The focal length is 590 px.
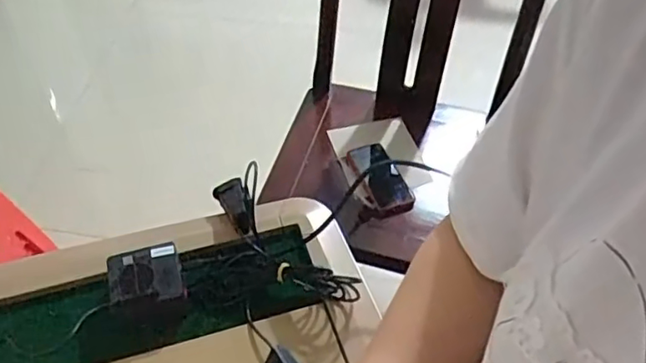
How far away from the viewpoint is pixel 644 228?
24.0 centimetres

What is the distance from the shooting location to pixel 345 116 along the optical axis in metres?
1.341

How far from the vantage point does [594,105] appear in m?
0.273

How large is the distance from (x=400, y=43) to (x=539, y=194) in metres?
0.928

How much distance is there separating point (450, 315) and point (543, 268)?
11.8 cm

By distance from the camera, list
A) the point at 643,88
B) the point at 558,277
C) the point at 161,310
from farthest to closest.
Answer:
the point at 161,310 → the point at 558,277 → the point at 643,88

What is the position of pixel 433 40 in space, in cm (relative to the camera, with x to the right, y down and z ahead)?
(21.7, -28.0, 120.1)

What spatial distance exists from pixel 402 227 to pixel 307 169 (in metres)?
0.224

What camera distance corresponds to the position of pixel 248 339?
61.6cm

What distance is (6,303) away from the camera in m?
0.635

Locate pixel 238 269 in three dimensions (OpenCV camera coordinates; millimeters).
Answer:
(-95, 98, 648)

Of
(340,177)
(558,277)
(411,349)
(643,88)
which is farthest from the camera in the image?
(340,177)

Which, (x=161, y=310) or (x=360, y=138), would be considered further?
(x=360, y=138)

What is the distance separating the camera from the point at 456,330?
395 mm

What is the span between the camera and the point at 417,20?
1.175 metres

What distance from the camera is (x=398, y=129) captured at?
4.181 feet

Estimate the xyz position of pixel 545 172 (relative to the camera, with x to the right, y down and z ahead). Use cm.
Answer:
(11.1, -0.4, 30.7)

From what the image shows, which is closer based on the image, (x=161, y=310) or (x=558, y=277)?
(x=558, y=277)

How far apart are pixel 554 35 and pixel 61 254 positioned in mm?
586

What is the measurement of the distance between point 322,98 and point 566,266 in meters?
1.059

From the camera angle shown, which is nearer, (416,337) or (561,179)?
(561,179)

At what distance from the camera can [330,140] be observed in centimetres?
122.2

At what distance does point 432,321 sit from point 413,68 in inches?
35.68
